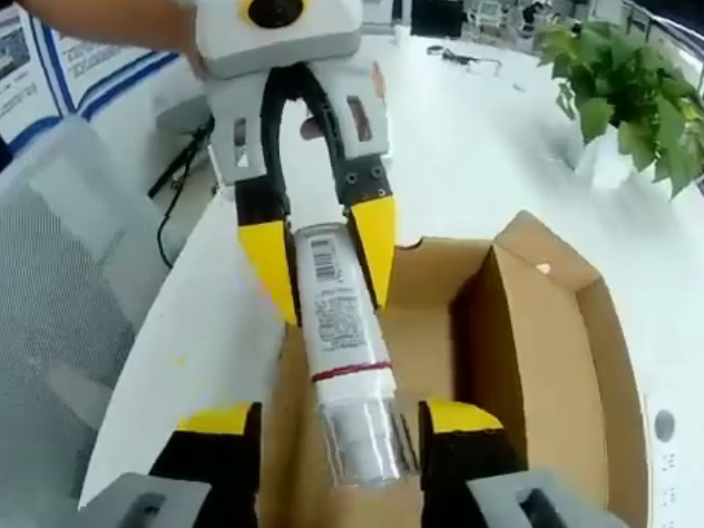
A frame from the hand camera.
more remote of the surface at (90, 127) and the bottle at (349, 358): surface at (90, 127)
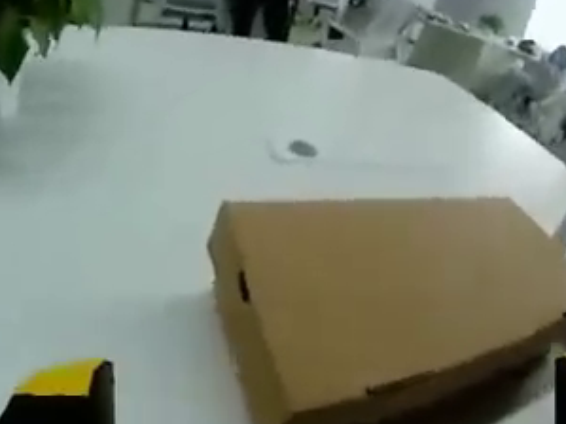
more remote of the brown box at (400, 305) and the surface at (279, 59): surface at (279, 59)
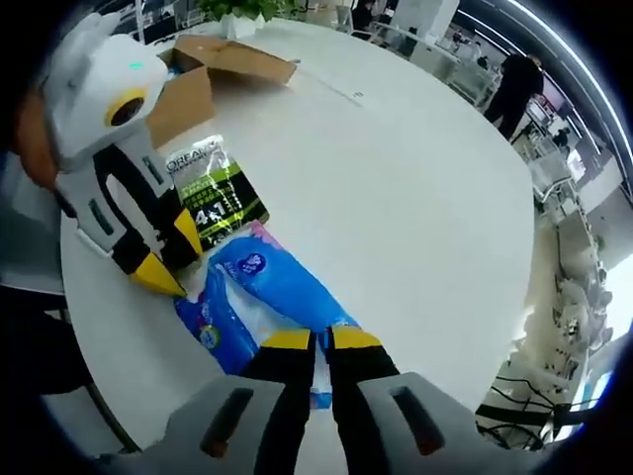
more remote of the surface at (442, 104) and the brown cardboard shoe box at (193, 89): surface at (442, 104)
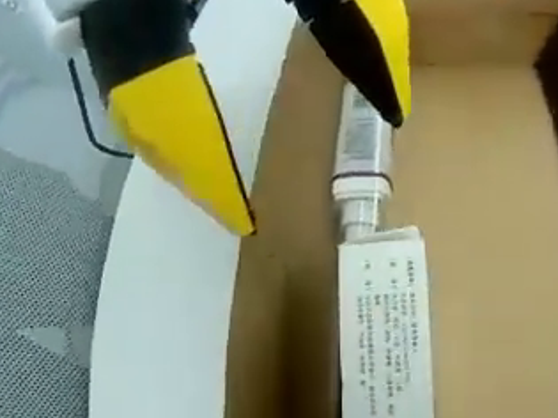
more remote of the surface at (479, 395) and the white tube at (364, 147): white tube at (364, 147)
